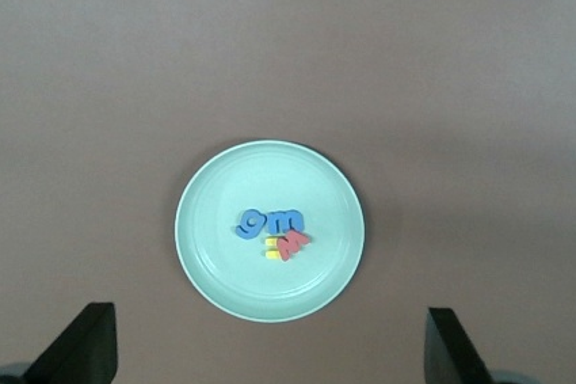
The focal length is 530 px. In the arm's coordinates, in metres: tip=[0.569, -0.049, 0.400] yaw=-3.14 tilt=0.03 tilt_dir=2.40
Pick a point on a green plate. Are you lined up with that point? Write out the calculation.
Green plate: pixel (256, 278)
Spot straight below the gripper: (288, 154)
Gap right in the picture ≈ -0.039 m
Gap up in the picture ≈ -0.139 m
Picture right, in the arm's axes = (cos(yaw), sin(yaw)) = (cos(-3.14), sin(-3.14)) = (-1.000, -0.002)
Picture up, in the arm's axes = (-sin(yaw), cos(yaw)) = (0.002, -1.000)
Move = gap right · picture right + gap up · picture up = -0.039 · (-1.000, -0.002) + (-0.139) · (0.002, -1.000) = (0.039, 0.139) m
Target = tip + move = (0.569, -0.049) + (0.039, 0.139) = (0.608, 0.090) m
Distance to move = √(0.039² + 0.139²) = 0.144 m
Lined up (within 0.02 m)? 0.144 ≥ 0.02, so no
